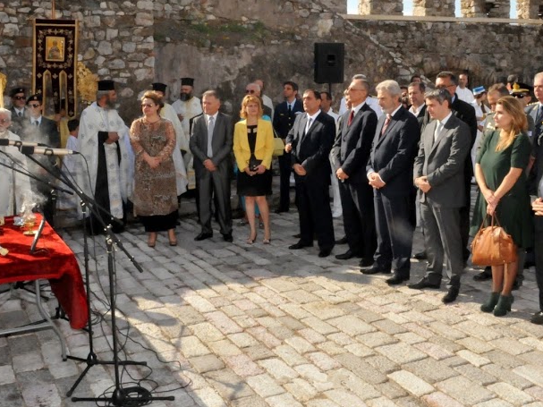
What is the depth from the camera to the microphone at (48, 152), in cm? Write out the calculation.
Edges: (19, 149), (75, 153)
Real size across the view ≈ 34.9 cm
Size in the image = sqrt((75 - 19)^2 + (153 - 149)^2) = 56 px
Focal length ≈ 620 px
Depth = focal length * real size / size in the image = 620 * 34.9 / 56 = 386.4 cm
